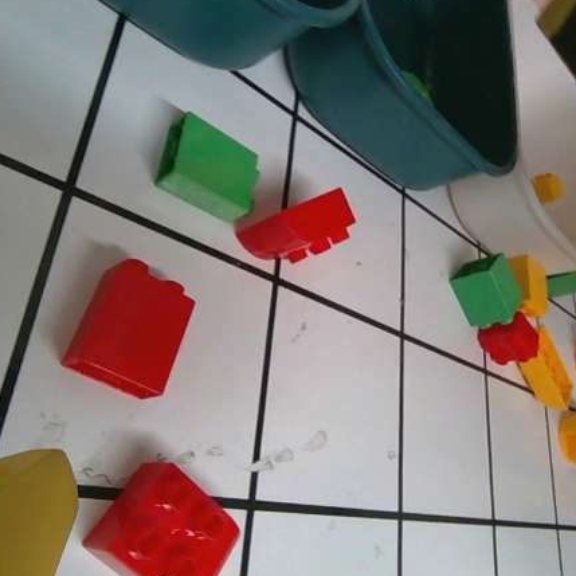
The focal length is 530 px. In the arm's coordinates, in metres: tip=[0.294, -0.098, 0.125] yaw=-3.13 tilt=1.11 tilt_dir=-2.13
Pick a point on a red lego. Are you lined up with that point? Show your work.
Red lego: at (163, 529)
Spot straight below the gripper: (65, 486)
Offset right in the picture ≈ 0.026 m
Offset up in the picture ≈ -0.012 m
Picture right, in the arm's axes = (cos(yaw), sin(yaw)) = (cos(-3.13), sin(-3.13)) = (-1.000, -0.012)
Picture up, in the arm's axes = (-sin(yaw), cos(yaw)) = (0.012, -1.000)
Move = offset right × picture right + offset up × picture up = 0.026 × (-1.000, -0.012) + (-0.012) × (0.012, -1.000) = (-0.026, 0.012) m
Target = tip + move = (0.294, -0.098) + (-0.026, 0.012) = (0.268, -0.086) m
Length of the move = √((-0.026)² + 0.012²) = 0.029 m
Lined up (within 0.02 m)? 0.029 ≥ 0.02, so no
